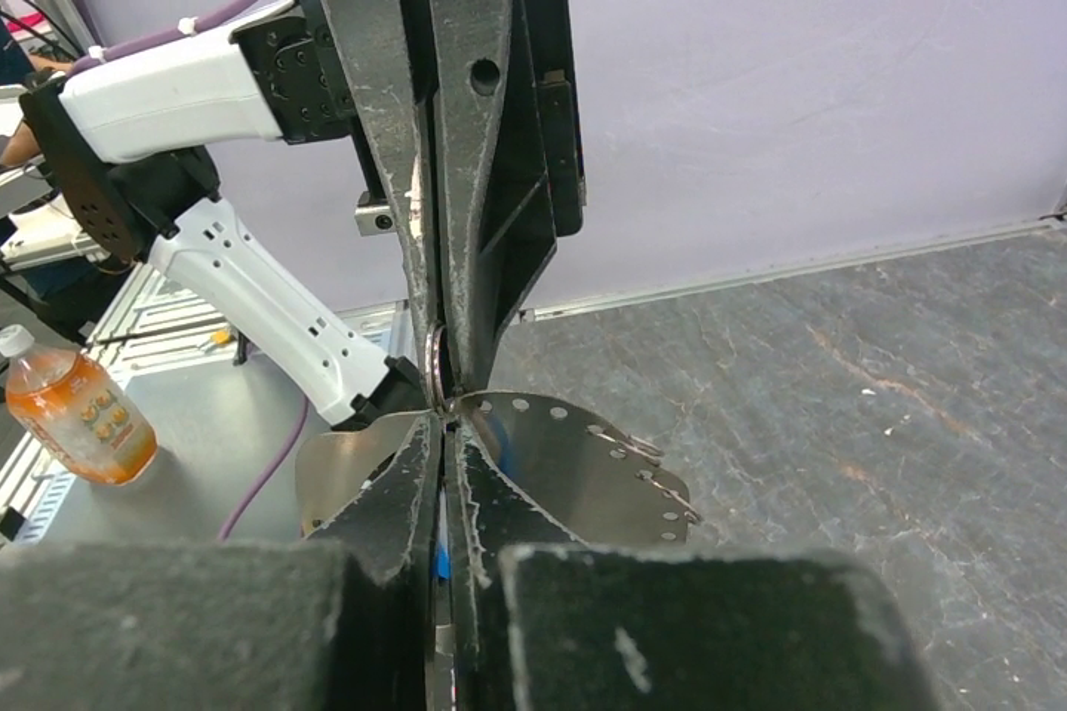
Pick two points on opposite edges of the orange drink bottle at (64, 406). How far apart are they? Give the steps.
Physical size ≈ 9.4 cm
Opposite edges: (35, 436), (102, 369)
Size in pixels = √((102 − 35)² + (436 − 369)²) = 95 px
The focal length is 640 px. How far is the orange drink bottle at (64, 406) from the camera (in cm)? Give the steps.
Depth = focal length × physical size ÷ size in pixels = 640 × 9.4 ÷ 95 = 63.3 cm
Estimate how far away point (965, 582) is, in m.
0.446
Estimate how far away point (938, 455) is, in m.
0.519
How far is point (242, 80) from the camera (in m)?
0.314
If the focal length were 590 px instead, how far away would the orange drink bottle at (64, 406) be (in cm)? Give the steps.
Depth = focal length × physical size ÷ size in pixels = 590 × 9.4 ÷ 95 = 58.4 cm
